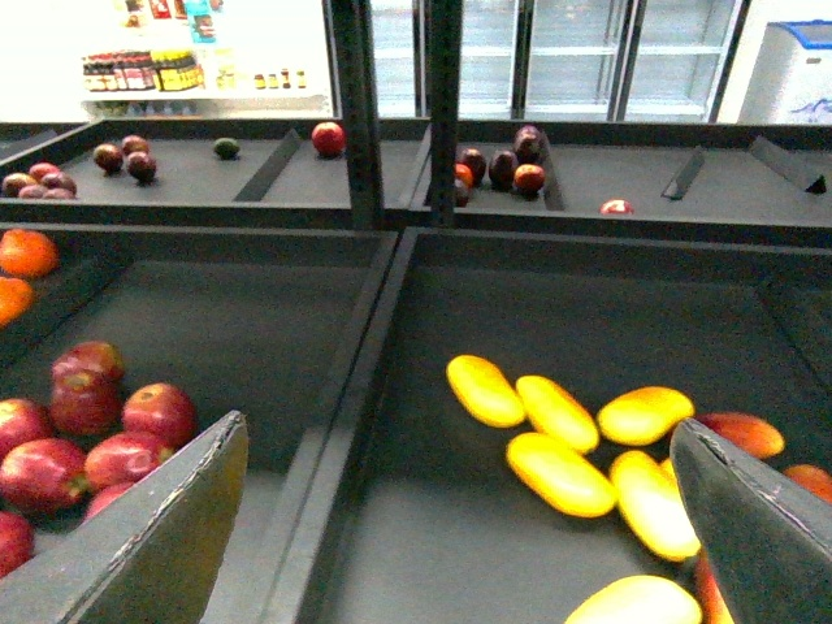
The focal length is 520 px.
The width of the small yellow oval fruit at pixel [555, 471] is 2.3 in.
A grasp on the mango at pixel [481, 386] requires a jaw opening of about 2.5 in.
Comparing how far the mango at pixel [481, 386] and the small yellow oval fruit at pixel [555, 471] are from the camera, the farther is the mango.
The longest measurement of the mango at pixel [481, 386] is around 4.4 in.
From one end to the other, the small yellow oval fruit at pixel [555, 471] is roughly 4.5 in.
